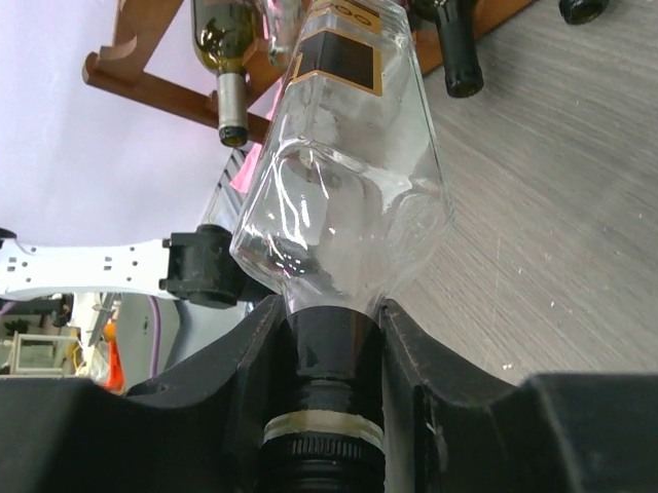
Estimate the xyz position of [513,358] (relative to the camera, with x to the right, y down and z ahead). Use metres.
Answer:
(0.136, 0.083, 0.323)

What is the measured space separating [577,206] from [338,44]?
0.734 feet

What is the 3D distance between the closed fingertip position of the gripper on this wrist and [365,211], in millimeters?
37

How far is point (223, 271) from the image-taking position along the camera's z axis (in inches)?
19.38

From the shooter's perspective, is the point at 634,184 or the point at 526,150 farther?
the point at 526,150

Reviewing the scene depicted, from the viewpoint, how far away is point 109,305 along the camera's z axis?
1.324 m

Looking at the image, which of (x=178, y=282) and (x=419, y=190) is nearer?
(x=419, y=190)

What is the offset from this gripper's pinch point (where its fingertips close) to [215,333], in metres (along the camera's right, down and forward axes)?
(-0.186, 0.123, 0.582)

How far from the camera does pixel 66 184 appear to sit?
2.338 ft

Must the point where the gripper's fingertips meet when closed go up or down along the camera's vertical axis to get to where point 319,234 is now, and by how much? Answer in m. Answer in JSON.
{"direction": "up", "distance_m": 0.023}

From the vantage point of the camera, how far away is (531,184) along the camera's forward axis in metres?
0.335

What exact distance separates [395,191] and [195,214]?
2.510ft

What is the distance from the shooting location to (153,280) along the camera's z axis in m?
0.485

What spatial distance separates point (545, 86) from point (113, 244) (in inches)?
29.24

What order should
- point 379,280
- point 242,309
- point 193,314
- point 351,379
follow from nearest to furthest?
point 351,379, point 379,280, point 242,309, point 193,314

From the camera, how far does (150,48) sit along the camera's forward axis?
0.399 meters

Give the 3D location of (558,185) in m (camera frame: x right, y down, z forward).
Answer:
(0.166, -0.044, 0.318)

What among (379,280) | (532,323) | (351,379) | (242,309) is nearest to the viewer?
(351,379)

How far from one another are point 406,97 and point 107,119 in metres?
0.650

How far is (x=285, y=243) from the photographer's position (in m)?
0.130

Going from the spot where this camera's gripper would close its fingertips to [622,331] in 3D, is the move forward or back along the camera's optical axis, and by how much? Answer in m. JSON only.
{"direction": "forward", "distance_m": 0.120}

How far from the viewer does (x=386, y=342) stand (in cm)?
12.2

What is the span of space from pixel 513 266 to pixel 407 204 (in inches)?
9.17

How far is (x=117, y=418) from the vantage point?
43mm

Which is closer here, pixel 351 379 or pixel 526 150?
pixel 351 379

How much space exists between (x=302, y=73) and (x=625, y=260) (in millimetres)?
240

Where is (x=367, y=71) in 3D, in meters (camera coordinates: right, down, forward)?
(0.014, -0.063, 0.161)
